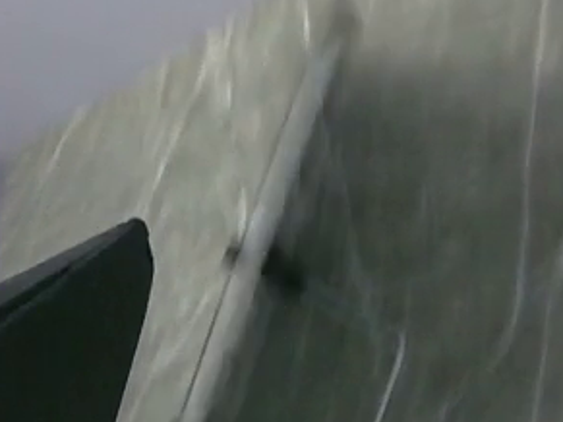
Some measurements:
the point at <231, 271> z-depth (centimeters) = 61.7
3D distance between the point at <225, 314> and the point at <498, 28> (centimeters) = 29.9
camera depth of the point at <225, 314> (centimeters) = 60.6
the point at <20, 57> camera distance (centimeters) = 75.3
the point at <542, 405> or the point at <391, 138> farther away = point at <391, 138>
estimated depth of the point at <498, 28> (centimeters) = 47.3
